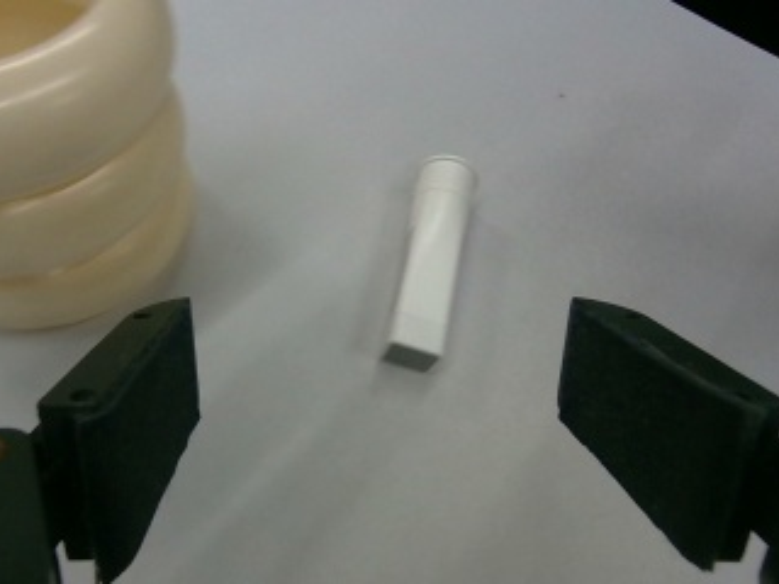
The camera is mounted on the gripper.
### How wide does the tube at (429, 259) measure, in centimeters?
2.2

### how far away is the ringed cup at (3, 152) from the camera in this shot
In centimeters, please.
11.7

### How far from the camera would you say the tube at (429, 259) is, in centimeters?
21.0

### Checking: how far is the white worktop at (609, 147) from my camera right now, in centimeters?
28.7

